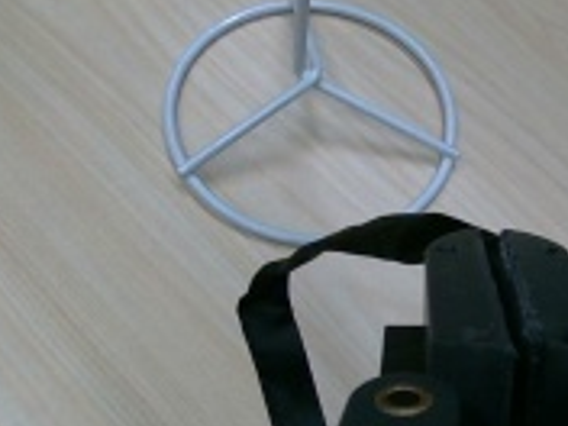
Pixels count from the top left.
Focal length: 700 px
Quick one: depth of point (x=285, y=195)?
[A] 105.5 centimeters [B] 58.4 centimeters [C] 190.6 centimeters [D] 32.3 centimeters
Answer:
[D]
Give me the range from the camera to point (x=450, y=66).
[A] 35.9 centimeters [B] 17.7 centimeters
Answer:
[A]
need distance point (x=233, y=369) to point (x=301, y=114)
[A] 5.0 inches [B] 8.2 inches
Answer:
[A]
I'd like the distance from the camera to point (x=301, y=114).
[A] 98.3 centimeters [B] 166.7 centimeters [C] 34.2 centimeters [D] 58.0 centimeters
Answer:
[C]
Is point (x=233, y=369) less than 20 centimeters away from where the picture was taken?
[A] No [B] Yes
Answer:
[A]
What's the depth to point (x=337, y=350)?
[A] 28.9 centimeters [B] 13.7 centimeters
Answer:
[A]
